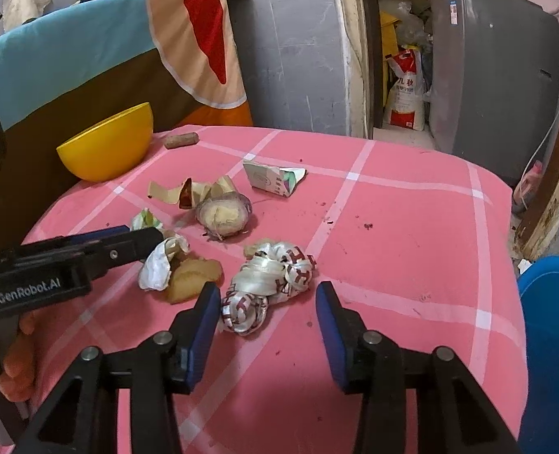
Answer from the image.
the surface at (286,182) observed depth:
0.191 meters
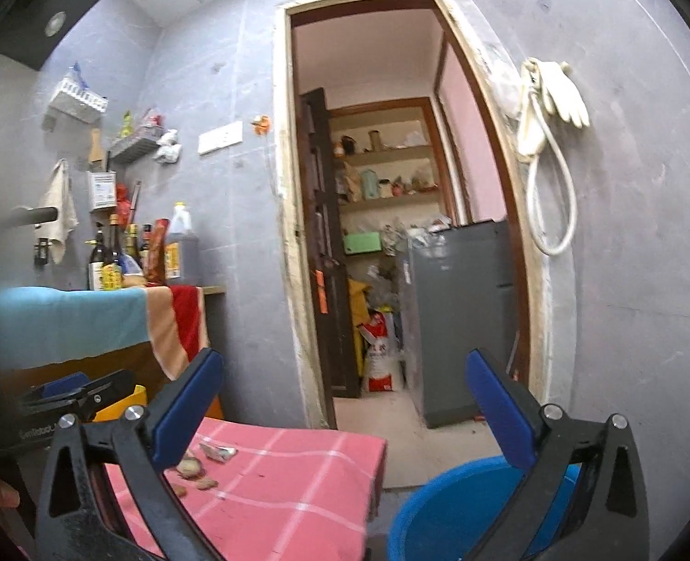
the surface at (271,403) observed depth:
0.788 meters
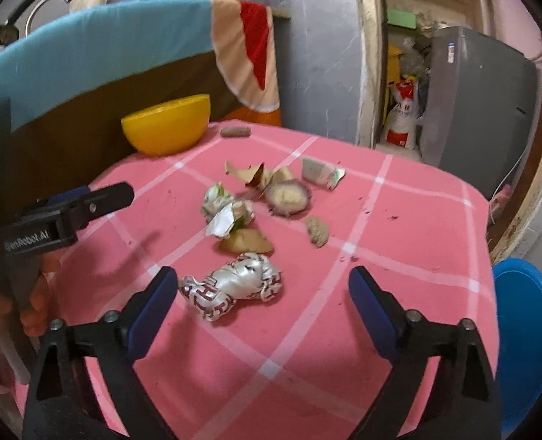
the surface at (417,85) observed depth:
1.001 meters
